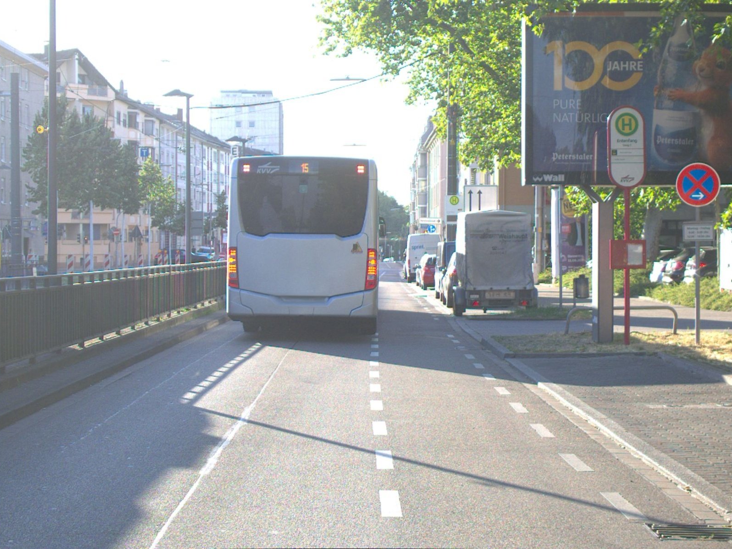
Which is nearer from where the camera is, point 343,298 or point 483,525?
point 483,525

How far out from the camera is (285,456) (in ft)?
38.1

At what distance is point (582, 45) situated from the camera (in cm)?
2472

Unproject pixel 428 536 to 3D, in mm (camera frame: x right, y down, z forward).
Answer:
(341, 1422, 8579)

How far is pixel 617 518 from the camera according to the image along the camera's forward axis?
917 centimetres

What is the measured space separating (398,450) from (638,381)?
269 inches

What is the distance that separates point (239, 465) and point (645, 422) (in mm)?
4484

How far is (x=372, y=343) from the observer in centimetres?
2603

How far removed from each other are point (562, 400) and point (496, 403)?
1.04 metres

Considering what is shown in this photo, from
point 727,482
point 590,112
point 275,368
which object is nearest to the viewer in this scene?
point 727,482

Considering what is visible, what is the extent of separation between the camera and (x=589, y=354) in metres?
22.3

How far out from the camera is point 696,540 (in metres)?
8.57

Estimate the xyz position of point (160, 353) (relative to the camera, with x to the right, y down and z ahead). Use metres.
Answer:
(-2.82, 1.08, 21.44)

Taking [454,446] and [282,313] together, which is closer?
[454,446]

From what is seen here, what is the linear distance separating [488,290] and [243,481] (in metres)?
27.3

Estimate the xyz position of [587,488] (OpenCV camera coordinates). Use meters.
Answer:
(1.45, 1.39, 10.34)

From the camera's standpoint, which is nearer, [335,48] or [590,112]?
[590,112]

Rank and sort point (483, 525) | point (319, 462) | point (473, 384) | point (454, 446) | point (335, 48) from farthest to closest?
point (335, 48) → point (473, 384) → point (454, 446) → point (319, 462) → point (483, 525)

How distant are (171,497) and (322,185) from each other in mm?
15962

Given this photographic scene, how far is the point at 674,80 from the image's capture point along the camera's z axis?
973 inches

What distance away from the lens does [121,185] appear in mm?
78687

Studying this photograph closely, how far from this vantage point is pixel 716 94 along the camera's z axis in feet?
81.1

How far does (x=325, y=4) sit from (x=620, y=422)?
42887mm
